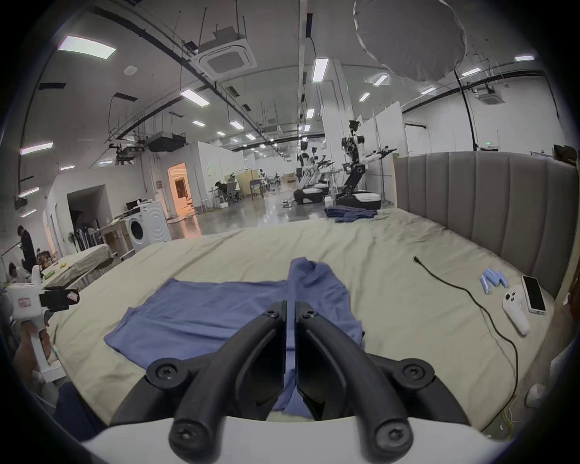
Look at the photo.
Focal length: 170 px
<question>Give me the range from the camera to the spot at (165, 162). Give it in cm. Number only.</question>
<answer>631.5</answer>
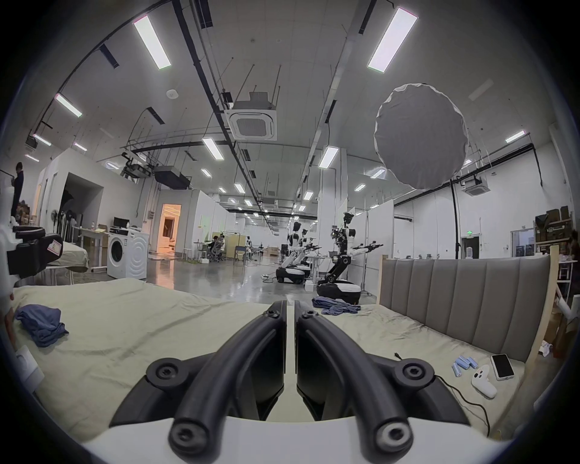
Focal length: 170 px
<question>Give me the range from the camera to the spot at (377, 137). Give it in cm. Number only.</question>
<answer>124.2</answer>
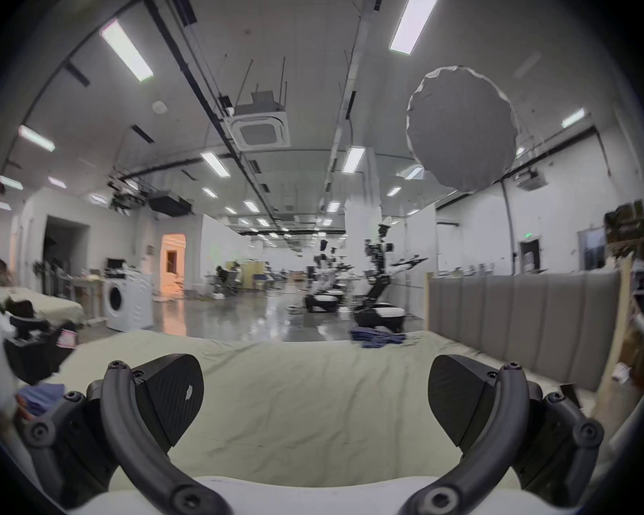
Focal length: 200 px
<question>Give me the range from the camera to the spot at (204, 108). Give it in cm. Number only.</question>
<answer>252.6</answer>
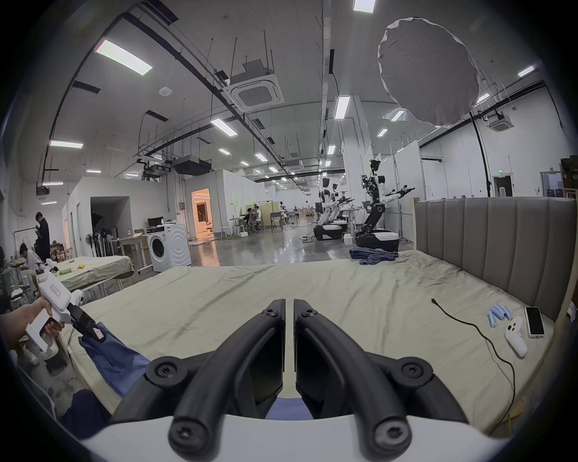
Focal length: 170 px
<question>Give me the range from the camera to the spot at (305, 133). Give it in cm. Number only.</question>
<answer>770.6</answer>
